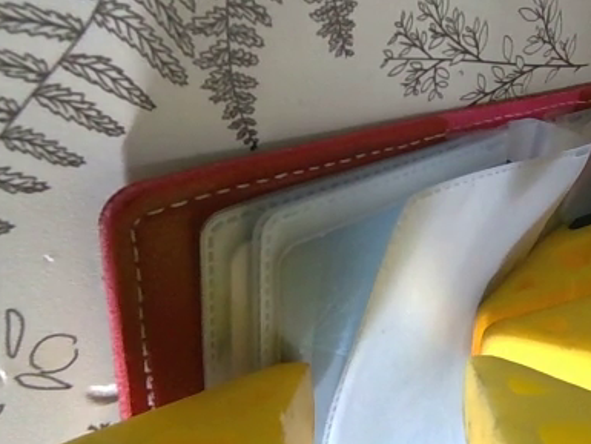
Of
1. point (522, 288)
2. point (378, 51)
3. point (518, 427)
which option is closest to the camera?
point (518, 427)

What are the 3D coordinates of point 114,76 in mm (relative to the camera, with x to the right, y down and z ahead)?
(-21, -17, 71)

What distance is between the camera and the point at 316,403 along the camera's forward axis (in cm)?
10.8

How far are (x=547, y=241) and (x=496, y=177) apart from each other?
38 mm

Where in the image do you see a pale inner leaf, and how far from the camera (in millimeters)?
(450, 263), 112 millimeters

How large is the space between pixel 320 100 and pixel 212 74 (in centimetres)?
1.8

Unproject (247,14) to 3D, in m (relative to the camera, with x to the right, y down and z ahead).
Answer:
(-0.006, -0.026, 0.076)

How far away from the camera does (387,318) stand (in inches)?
4.27

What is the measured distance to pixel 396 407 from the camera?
12.5 centimetres

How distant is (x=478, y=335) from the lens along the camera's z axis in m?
0.125

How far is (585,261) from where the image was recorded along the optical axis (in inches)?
5.00

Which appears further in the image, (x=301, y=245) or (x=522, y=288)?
(x=522, y=288)

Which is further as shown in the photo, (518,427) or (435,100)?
(435,100)

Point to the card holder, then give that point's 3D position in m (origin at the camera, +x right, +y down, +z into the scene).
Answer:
(160, 246), at (-0.017, 0.003, 0.081)

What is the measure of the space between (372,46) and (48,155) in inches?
1.85

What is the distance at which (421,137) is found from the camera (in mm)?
99

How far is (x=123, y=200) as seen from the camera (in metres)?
0.076

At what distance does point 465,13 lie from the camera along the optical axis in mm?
96
